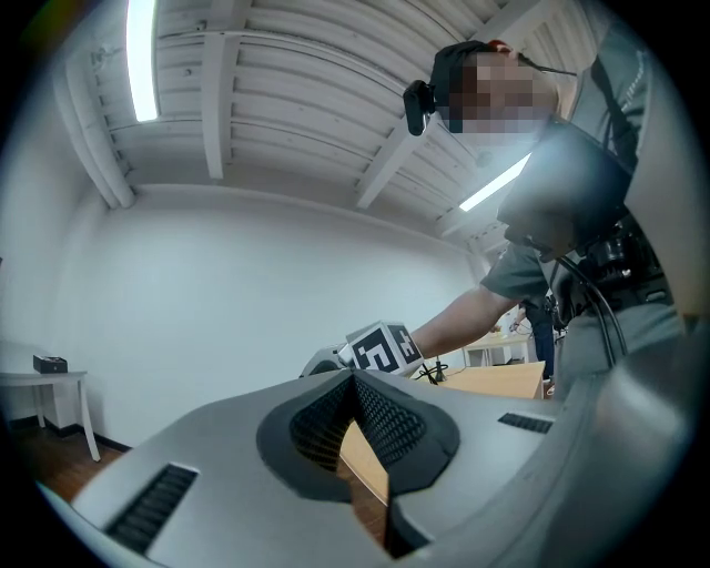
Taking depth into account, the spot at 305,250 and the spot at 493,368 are 1.8 meters apart.
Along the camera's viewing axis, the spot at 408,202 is 2.2 meters out.
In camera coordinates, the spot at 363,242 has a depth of 2.0 meters.
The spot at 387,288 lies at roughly 1.9 meters from the camera.
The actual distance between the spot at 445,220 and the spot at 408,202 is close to 0.8 meters.
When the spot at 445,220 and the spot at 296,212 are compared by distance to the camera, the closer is the spot at 296,212.
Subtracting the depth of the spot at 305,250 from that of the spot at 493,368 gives -0.8 meters.
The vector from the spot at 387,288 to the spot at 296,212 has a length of 1.3 meters.
